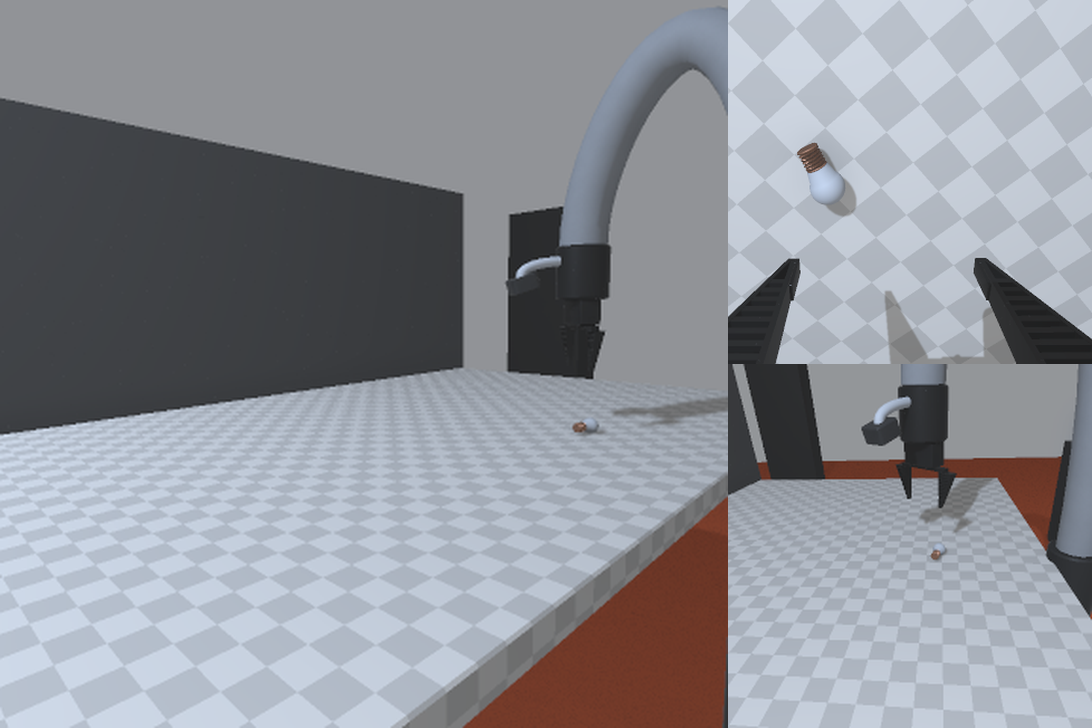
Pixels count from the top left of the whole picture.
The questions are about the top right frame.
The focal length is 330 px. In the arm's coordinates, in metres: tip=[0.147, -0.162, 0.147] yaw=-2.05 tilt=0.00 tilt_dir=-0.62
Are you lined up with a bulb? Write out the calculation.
Bulb: pixel (822, 176)
Spot straight below the gripper: (876, 174)
Offset right in the image: about -0.033 m
Offset up in the image: about 0.007 m
Image right, in the arm's axes = (cos(yaw), sin(yaw)) = (cos(-2.05), sin(-2.05)) = (-0.461, -0.887)
Image up, in the arm's axes = (-sin(yaw), cos(yaw)) = (0.887, -0.461)
Move = offset right * image right + offset up * image up = -0.033 * (-0.461, -0.887) + 0.007 * (0.887, -0.461) = (0.021, 0.026) m
Goal = tip + move = (0.147, -0.162) + (0.021, 0.026) = (0.168, -0.136) m
Distance to move = sqrt(0.021^2 + 0.026^2) = 0.033 m
Lined up (within 0.02 m)? 0.033 >= 0.02, so no
